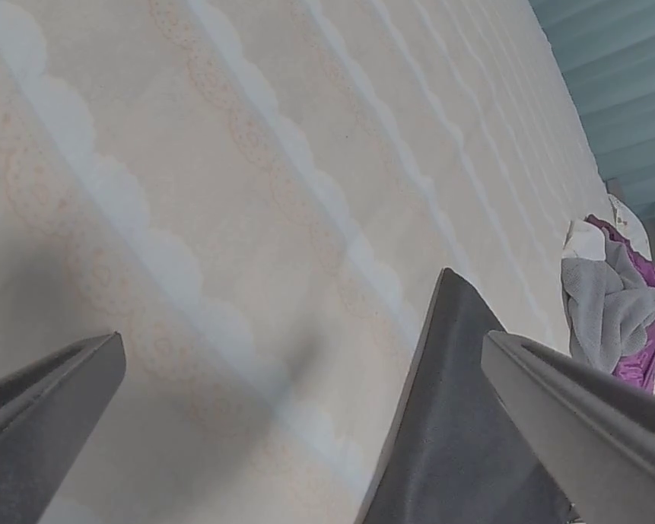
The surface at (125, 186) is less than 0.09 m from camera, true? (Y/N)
N.
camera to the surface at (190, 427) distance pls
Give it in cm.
Approximately 12.4 cm.
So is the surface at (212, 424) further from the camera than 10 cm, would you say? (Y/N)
Y.
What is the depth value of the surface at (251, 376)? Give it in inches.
Approximately 5.6 in.
